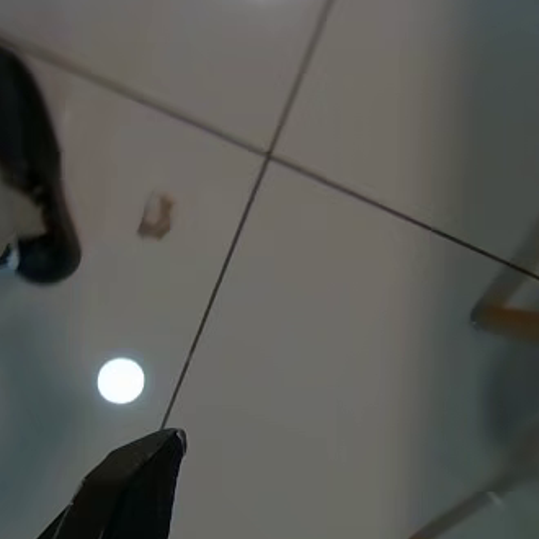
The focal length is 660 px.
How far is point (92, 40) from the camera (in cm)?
56.8
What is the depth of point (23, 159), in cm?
54.3
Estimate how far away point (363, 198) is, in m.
0.673
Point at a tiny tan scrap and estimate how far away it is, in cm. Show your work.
Position in the image: (154, 214)
Edges: (151, 237), (165, 193)
Size in the image = √((165 − 151)² + (237 − 193)²) = 46 px
Physical size ≈ 4.3 cm
Distance from the camera = focal length × physical size / size in the image = 660 × 4.3 / 46 = 61.7 cm
